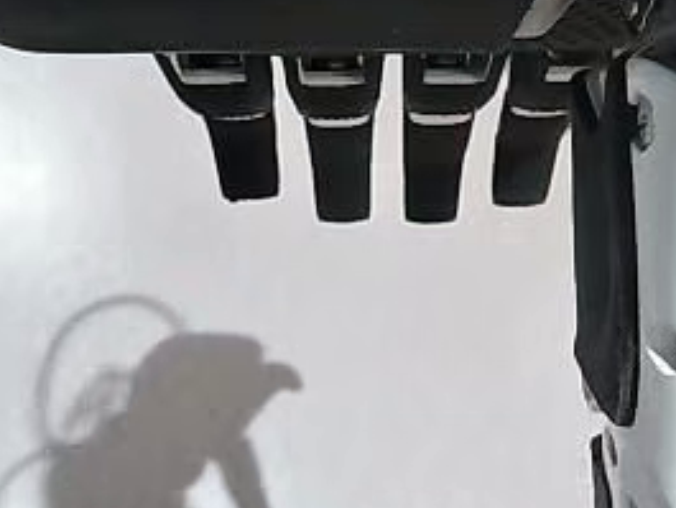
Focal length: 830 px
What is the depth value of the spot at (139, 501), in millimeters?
535 millimeters
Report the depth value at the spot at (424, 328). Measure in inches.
22.7 inches
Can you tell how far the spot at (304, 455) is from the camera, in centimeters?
54.9 centimeters
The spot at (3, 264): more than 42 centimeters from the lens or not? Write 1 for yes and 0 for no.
1
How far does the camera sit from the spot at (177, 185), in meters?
0.591 meters
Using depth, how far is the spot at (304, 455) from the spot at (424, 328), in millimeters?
119 millimeters
